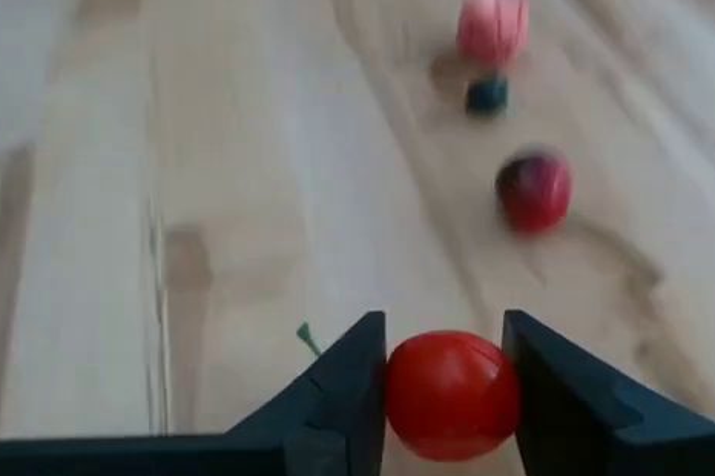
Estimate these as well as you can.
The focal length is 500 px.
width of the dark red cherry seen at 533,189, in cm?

Approx. 2.1 cm

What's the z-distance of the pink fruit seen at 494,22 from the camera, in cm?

Approx. 17.9 cm

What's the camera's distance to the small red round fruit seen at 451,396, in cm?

Approx. 8.5 cm

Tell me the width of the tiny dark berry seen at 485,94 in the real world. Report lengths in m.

Approx. 0.014 m

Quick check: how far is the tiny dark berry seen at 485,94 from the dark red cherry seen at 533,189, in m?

Approx. 0.050 m

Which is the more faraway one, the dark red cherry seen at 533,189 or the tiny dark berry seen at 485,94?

The tiny dark berry

